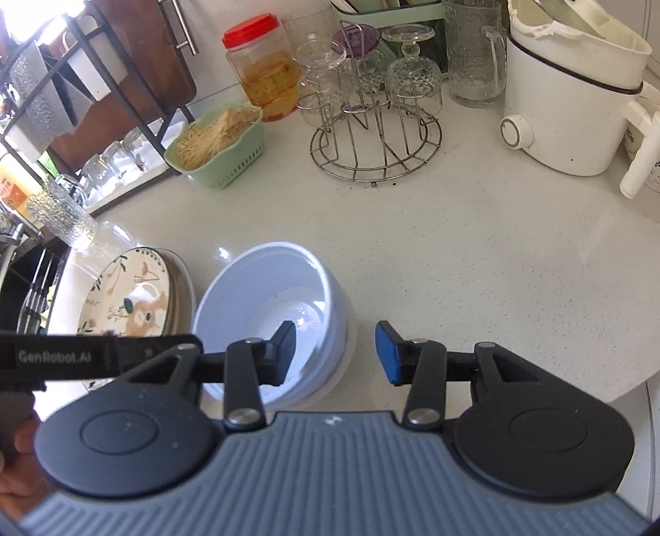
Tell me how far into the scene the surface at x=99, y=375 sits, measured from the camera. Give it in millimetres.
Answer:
97 millimetres
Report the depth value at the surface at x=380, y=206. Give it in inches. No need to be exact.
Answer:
12 inches
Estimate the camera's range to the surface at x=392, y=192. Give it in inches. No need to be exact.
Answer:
13 inches
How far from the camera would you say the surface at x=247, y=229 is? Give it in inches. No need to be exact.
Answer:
14 inches
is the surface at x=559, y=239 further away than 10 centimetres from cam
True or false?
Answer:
true
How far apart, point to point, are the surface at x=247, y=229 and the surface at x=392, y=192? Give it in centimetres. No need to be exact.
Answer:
17 centimetres
